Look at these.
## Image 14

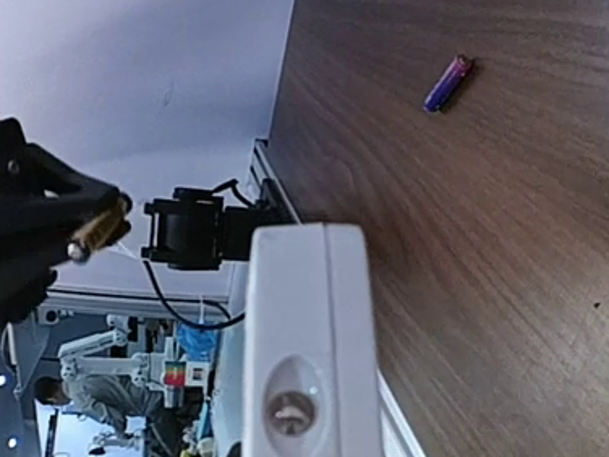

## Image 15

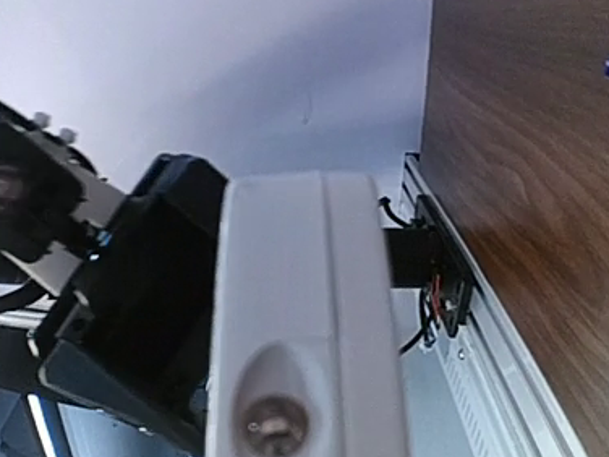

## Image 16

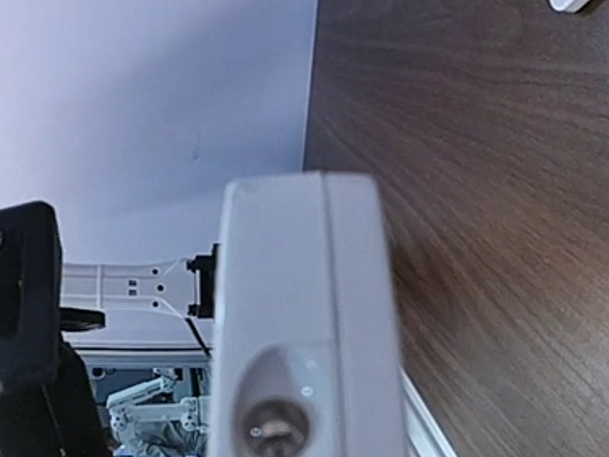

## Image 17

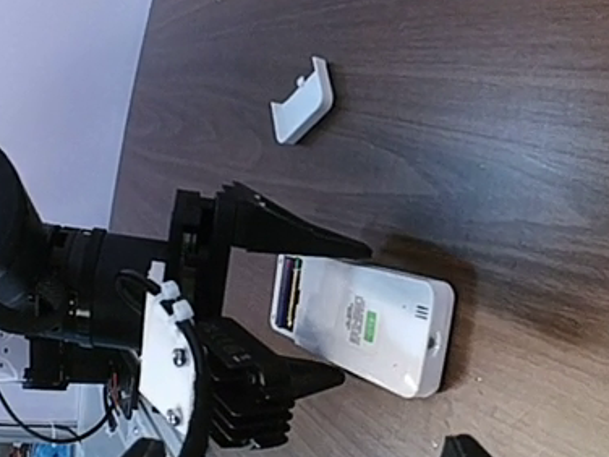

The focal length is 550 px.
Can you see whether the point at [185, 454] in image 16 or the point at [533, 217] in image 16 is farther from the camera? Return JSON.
{"value": "point at [185, 454] in image 16"}

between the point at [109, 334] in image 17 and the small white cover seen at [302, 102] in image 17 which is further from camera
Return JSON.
{"value": "small white cover seen at [302, 102] in image 17"}

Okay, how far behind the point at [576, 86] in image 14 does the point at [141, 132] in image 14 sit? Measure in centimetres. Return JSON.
{"value_cm": 52.8}

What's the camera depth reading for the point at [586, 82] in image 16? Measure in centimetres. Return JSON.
{"value_cm": 22.1}

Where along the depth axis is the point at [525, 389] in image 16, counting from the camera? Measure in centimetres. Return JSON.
{"value_cm": 27.2}

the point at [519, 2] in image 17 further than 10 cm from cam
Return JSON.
{"value": true}

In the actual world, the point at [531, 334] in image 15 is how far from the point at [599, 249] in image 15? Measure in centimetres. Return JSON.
{"value_cm": 10.1}

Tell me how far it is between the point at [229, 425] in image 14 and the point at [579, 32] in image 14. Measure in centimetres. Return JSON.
{"value_cm": 80.8}

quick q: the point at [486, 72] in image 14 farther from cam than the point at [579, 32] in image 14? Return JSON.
{"value": true}

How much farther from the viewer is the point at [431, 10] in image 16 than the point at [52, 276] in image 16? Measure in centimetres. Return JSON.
{"value_cm": 21.7}

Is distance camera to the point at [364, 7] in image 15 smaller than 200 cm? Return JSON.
{"value": true}

